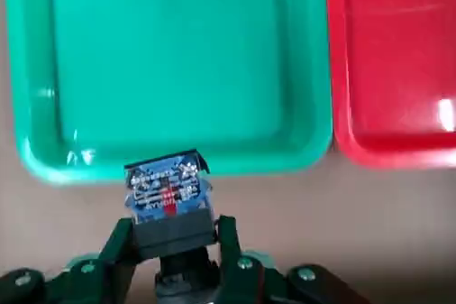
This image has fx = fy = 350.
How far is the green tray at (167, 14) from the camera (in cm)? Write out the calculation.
True size ≈ 26.5 cm
Opposite edges: (9, 38), (325, 22)
Size in pixels = √((325 − 9)² + (38 − 22)²) = 316 px
Distance from the camera = focal length × true size / size in pixels = 350 × 26.5 / 316 = 29.4 cm
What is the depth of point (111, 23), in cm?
31.7
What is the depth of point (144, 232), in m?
0.14
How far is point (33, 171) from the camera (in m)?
0.29
